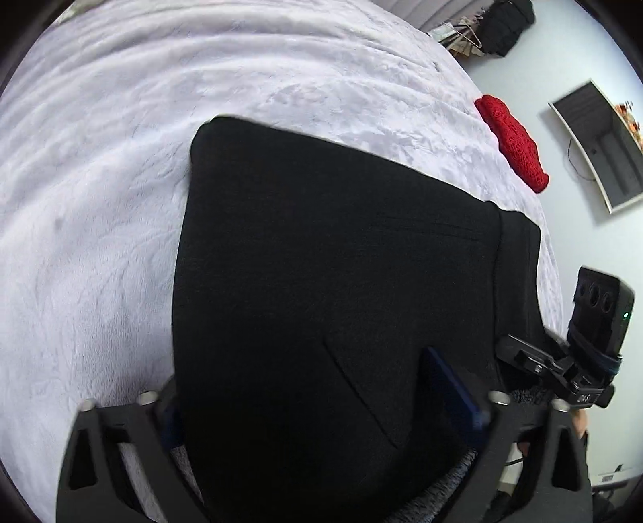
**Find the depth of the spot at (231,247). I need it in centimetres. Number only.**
9

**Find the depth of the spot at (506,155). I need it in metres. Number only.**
0.40

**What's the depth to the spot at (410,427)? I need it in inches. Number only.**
4

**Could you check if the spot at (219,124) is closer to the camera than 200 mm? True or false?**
true

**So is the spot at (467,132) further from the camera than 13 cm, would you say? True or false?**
true

